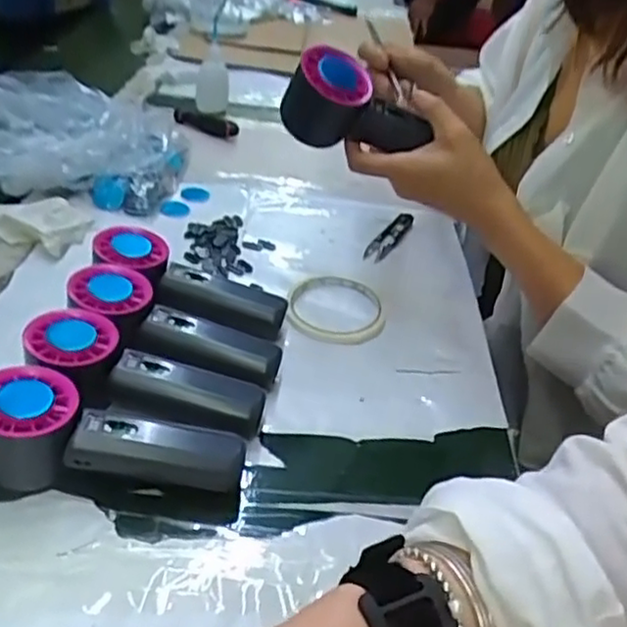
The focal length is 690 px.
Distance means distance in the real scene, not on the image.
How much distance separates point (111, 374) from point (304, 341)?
16.6cm

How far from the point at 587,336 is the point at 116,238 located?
35.8 cm

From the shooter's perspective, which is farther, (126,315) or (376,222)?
(376,222)

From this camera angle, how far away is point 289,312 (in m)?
0.578

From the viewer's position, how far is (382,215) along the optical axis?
0.735 meters

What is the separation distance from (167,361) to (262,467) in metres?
0.098

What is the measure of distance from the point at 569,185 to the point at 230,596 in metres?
0.436

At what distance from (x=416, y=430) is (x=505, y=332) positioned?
0.592ft

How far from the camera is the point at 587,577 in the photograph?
10.74 inches

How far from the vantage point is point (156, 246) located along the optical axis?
556 mm

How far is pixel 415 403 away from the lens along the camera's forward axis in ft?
1.698

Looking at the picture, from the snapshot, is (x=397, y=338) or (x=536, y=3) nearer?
(x=397, y=338)

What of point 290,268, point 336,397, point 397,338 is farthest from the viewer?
point 290,268

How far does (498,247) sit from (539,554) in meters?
0.304

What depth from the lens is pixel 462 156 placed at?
511 mm

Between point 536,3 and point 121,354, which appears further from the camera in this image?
point 536,3

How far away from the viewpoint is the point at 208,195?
0.737m

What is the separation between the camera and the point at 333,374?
0.522 m

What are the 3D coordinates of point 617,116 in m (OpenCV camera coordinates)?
(0.243, -0.157, 0.564)

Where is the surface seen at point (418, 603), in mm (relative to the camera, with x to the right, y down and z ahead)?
(42, 115, 267)

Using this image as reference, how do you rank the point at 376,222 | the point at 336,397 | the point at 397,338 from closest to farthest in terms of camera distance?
the point at 336,397 → the point at 397,338 → the point at 376,222

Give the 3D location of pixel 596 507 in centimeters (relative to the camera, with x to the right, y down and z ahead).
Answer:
(12.6, 8.7, 30.3)

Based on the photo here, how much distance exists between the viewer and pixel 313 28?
139.8 centimetres
